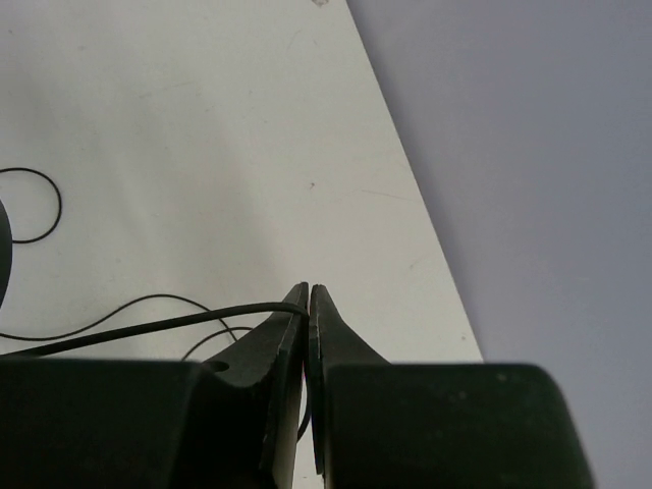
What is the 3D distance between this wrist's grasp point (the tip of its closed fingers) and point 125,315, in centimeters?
26.4

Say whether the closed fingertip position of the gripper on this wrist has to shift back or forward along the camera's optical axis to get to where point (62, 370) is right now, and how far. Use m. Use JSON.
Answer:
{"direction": "back", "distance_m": 0.116}

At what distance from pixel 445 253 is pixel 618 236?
0.720ft

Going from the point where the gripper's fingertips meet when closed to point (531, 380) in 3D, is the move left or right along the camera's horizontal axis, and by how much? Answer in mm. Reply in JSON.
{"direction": "right", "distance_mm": 24}

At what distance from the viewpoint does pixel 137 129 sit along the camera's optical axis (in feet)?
1.247

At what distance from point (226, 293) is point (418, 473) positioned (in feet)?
1.261

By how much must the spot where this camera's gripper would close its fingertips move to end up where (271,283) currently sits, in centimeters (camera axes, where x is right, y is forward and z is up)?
(-5.2, 27.5, -1.9)

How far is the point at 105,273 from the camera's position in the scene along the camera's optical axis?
13.60 inches

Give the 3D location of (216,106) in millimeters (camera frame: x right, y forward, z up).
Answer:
(-118, 427, 155)

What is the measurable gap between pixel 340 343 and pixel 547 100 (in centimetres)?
43.3

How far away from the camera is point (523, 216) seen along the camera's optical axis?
472mm

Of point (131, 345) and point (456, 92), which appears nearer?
point (131, 345)

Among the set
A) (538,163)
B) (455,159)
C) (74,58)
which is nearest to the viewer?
(74,58)

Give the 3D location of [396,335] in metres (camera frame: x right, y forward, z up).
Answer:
(0.088, 0.500, -0.107)

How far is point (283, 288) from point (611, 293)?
352mm

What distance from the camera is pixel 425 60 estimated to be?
0.509 m

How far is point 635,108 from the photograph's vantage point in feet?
1.175

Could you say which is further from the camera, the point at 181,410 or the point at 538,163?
the point at 538,163

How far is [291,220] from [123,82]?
0.214 meters

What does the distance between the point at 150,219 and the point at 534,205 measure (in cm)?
41.5

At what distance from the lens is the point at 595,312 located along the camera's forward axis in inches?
17.38

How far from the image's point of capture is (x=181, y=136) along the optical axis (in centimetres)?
40.2

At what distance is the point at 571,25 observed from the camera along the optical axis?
0.375 m

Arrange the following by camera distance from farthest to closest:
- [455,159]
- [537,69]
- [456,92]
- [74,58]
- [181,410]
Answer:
[455,159] > [456,92] > [537,69] > [74,58] > [181,410]

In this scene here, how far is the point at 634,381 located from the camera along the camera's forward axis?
0.433 meters

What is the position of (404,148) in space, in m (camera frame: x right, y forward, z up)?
(0.114, 0.579, 0.149)

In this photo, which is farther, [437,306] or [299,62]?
[437,306]
